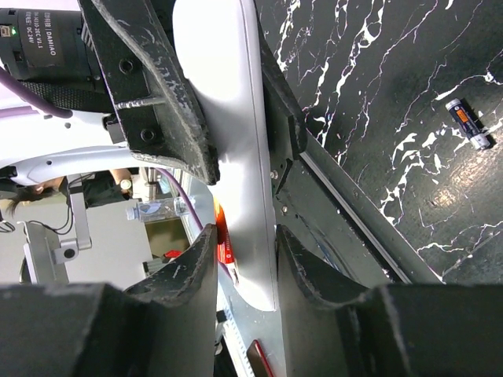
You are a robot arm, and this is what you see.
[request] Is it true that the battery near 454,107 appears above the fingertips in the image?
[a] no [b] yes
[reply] [b] yes
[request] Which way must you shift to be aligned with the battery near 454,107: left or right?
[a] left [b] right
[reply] [b] right
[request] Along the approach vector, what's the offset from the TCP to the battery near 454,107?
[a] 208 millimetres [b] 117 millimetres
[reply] [b] 117 millimetres
